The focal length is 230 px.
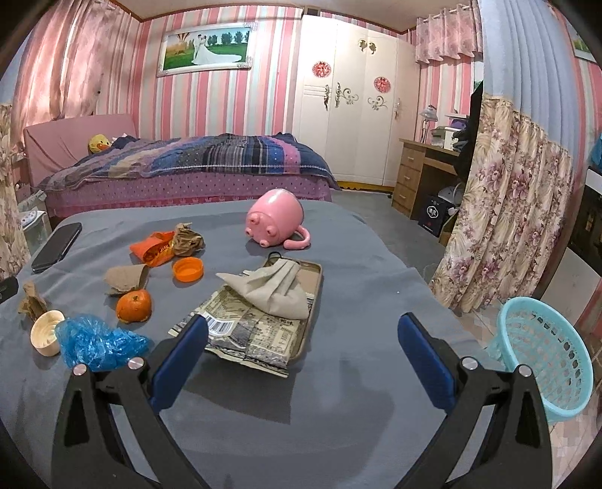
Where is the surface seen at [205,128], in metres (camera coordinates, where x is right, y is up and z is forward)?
(-1.272, 1.578, 2.613)

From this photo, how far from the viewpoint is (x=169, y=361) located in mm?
68

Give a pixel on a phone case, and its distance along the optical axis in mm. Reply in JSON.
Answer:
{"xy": [315, 291], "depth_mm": 258}

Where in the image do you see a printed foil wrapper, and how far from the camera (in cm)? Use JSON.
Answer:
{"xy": [248, 331], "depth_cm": 17.1}

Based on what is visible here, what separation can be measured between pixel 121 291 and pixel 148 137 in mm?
3371

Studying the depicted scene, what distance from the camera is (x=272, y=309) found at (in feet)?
0.628

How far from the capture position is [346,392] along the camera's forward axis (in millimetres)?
157

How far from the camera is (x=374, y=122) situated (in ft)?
7.759

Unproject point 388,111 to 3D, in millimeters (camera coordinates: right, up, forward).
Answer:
(1043, 1636, 2309)

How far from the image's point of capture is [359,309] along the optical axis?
0.802ft

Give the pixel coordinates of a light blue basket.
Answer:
(545, 350)

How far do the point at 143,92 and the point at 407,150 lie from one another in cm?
343.5

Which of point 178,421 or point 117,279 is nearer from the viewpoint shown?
point 178,421

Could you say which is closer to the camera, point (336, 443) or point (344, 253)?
point (336, 443)

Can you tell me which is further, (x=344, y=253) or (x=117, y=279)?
(x=344, y=253)

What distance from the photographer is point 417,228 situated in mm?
1853

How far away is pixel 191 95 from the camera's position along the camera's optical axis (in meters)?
2.332

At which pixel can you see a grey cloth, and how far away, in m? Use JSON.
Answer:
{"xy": [278, 289], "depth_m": 0.208}

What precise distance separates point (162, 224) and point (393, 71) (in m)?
3.030

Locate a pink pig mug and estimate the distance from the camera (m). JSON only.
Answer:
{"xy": [276, 222], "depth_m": 0.325}

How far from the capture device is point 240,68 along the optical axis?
2274 mm

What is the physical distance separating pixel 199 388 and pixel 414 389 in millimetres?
180
